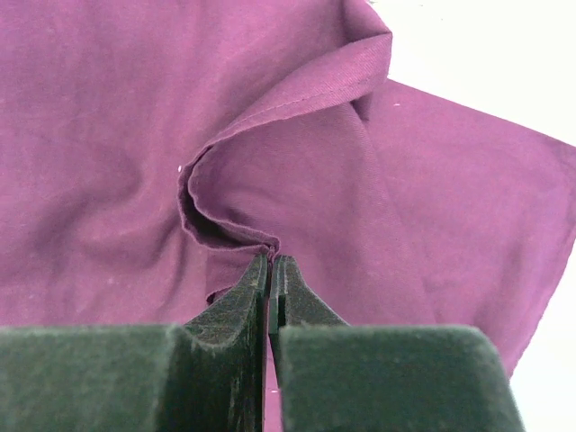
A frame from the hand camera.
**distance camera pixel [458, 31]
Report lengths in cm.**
18.5 cm

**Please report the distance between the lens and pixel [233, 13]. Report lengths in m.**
0.149 m

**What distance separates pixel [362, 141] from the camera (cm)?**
17.2 cm

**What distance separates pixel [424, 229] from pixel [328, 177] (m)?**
0.073 m

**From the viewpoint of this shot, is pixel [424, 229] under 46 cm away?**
yes

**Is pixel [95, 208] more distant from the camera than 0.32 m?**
no

